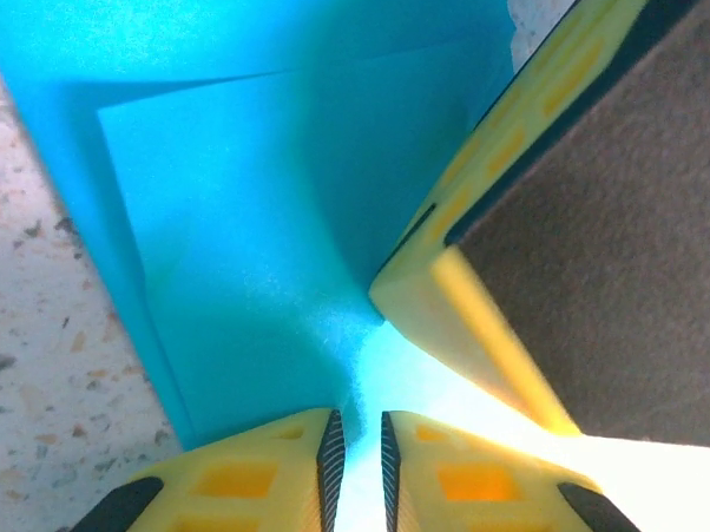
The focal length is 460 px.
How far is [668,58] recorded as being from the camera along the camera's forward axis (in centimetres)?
3.7

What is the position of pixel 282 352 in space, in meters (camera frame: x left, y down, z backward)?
(0.013, 0.016, -0.085)

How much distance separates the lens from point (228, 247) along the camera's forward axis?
7.7 centimetres

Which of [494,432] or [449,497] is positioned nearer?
[449,497]

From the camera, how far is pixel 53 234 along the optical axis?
6.5 cm

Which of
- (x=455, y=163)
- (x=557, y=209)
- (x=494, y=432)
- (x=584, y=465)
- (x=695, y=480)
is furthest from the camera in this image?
(x=695, y=480)

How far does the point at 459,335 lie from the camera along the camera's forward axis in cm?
6.5

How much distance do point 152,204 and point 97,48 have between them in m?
0.023

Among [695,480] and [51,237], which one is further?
[695,480]

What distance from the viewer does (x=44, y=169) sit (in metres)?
0.063

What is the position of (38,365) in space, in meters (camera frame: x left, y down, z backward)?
(0.046, 0.015, -0.067)

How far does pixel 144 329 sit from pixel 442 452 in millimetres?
50

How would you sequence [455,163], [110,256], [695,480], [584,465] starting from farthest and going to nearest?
[695,480] → [584,465] → [455,163] → [110,256]

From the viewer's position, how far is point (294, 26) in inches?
3.03

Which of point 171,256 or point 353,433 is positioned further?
point 353,433

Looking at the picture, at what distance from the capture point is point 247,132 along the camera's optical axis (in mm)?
76

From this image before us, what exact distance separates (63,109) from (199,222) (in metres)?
0.024

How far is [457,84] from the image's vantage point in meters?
0.095

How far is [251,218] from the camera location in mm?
79

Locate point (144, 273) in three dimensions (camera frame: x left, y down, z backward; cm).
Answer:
(3.3, 0.1, -7.1)

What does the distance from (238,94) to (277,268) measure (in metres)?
0.030
